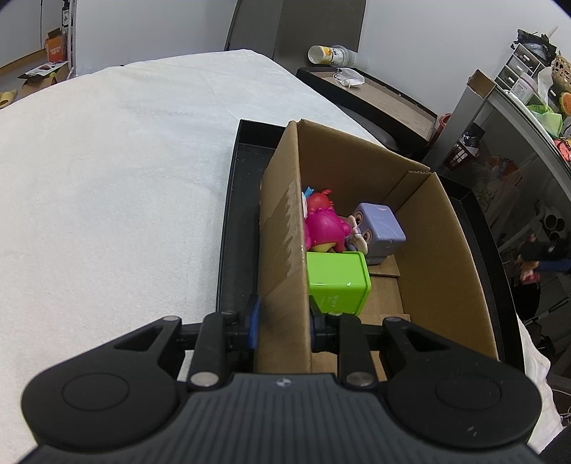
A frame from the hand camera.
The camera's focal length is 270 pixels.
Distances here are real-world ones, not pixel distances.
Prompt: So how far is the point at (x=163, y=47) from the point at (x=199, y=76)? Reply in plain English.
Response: Close to 113.5 cm.

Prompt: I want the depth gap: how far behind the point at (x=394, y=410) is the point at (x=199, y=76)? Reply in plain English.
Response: It's 36.7 cm deeper.

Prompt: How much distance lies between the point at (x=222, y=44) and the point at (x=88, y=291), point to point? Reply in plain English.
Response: Best guess: 169.0 cm.

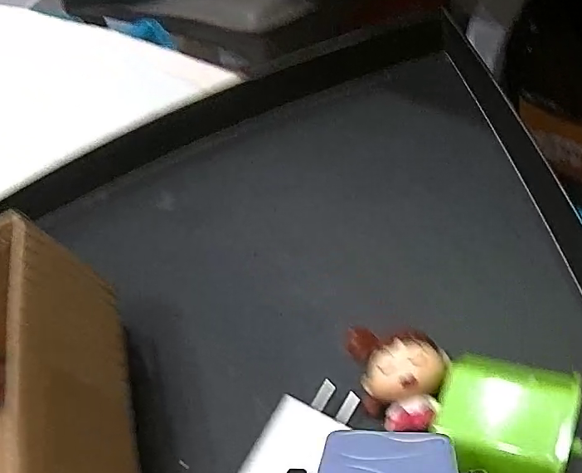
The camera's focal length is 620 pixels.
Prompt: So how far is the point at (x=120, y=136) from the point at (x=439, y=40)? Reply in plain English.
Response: Close to 19.8 cm.

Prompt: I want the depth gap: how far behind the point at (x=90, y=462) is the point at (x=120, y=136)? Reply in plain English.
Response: It's 14.0 cm deeper.

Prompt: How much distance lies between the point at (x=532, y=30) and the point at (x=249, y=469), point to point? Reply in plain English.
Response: Best guess: 58.3 cm.

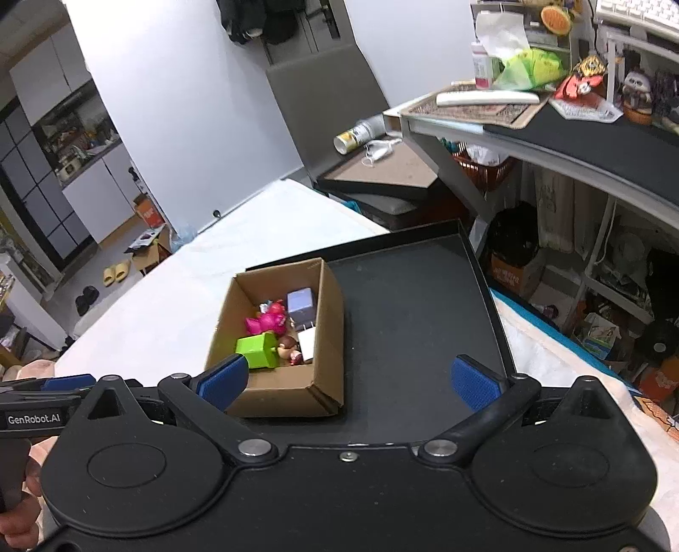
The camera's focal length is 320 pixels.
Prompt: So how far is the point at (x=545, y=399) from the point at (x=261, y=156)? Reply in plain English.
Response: Close to 193.5 cm.

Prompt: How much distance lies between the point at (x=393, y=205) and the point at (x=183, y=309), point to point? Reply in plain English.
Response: Best guess: 53.0 cm.

